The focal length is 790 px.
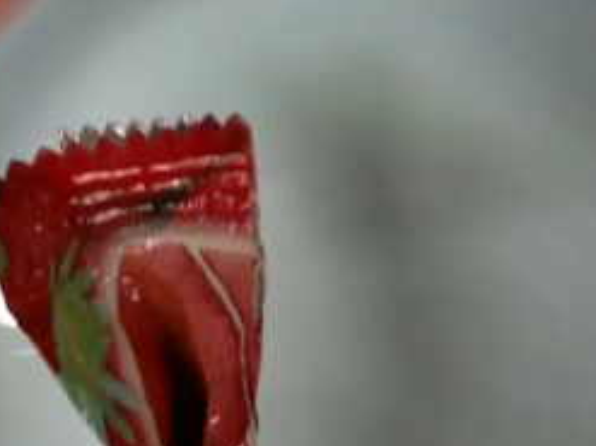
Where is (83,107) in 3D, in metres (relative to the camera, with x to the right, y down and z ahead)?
(-0.034, -0.018, 0.123)

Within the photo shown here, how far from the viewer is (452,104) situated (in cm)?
12.9

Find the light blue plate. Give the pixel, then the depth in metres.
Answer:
(515,321), 0.136 metres

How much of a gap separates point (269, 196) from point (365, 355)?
0.032 meters

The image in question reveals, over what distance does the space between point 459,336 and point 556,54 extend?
0.047 metres

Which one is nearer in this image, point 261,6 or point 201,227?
point 201,227

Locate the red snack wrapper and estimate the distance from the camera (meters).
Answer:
(148,331), 0.078 meters

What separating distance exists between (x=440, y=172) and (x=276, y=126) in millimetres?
27

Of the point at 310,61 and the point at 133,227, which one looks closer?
the point at 133,227

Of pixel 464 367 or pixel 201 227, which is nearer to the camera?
pixel 201 227

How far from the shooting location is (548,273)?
135 millimetres

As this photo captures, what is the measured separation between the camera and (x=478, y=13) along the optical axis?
0.127m

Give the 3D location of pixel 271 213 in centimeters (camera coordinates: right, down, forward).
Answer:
(-0.5, -0.1, 12.8)

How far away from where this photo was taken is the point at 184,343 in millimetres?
79

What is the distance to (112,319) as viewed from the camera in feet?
0.255

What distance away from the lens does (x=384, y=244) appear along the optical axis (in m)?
0.132

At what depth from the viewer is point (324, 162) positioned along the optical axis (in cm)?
12.8

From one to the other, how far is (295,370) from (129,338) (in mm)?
60

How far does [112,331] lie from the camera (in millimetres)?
78
